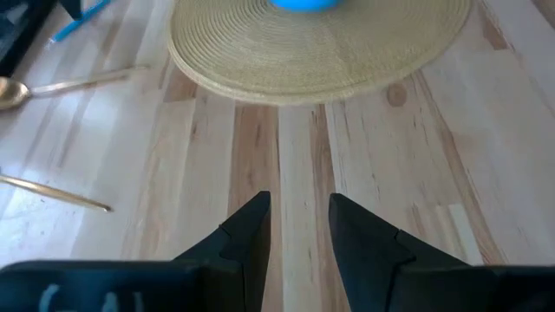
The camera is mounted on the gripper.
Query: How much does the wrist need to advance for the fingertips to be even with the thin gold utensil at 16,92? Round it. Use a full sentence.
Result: The approach-axis offset between the TCP and the thin gold utensil at 16,92 is 10 in.
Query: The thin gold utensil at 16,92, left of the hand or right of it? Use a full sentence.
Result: In the photo, the thin gold utensil at 16,92 is found to the left of the gripper.
